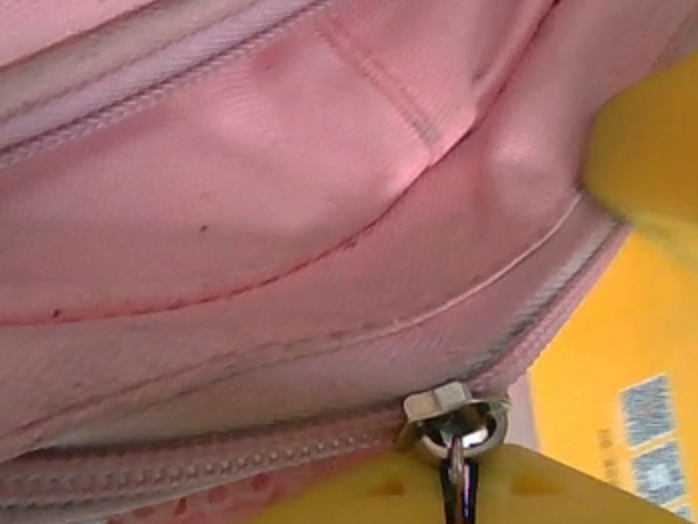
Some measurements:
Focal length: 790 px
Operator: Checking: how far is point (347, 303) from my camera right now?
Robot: I'd say 4.0 in.
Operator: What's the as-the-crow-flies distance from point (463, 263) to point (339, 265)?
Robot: They're about 0.6 in apart.
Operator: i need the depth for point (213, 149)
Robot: Around 4.2 in.
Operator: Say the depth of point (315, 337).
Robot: 3.8 in from the camera.
